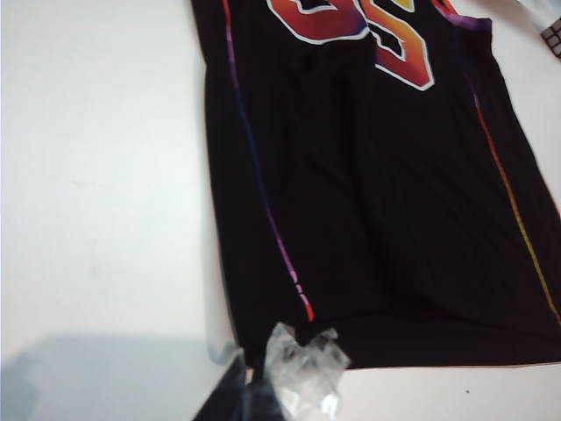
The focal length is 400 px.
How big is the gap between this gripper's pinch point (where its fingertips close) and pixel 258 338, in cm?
10.3

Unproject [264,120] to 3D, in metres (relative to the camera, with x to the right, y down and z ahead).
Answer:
(-0.015, -0.058, 0.256)

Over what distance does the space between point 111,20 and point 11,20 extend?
5.4 cm

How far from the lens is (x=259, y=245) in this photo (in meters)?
0.217

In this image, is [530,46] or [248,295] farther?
[530,46]

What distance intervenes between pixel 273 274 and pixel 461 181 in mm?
221

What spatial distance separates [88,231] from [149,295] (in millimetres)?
39

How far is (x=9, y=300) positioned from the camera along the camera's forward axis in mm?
154

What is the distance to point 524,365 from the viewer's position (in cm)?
30.3

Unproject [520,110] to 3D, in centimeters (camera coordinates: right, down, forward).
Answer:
(30.8, -13.4, 53.1)

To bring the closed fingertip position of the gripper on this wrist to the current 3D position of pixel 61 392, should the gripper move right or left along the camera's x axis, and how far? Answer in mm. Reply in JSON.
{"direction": "left", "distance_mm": 76}

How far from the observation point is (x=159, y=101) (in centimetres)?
23.3

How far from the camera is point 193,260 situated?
200mm

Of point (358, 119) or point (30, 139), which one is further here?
point (358, 119)

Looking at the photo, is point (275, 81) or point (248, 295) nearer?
point (248, 295)

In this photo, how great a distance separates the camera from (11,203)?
0.169 metres

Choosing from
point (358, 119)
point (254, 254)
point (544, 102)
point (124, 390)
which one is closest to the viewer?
point (124, 390)

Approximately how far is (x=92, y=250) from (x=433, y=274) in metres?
0.216

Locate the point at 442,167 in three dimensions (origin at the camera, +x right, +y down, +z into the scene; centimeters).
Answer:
(13.4, -3.8, 34.8)

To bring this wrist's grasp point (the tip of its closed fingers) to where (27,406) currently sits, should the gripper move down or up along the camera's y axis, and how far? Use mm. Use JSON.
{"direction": "down", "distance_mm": 32}

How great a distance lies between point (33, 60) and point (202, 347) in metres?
0.168

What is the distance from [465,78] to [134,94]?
15.61 inches

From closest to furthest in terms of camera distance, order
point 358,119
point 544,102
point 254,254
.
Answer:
point 254,254
point 358,119
point 544,102

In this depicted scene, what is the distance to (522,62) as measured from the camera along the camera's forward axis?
2.075 ft

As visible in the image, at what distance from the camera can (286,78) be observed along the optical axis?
0.923ft

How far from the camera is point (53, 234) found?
172 mm

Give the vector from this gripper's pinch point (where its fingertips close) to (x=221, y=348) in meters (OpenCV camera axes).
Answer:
(-0.022, 0.027, 0.093)
